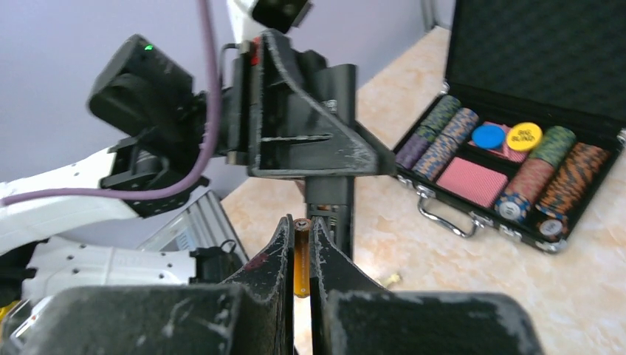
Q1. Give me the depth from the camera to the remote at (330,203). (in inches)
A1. about 8.0 in

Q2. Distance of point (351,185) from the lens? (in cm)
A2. about 20.1 cm

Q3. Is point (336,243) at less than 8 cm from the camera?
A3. no

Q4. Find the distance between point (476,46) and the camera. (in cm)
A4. about 56.4 cm

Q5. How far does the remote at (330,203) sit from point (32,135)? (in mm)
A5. about 607 mm

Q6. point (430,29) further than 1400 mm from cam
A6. no

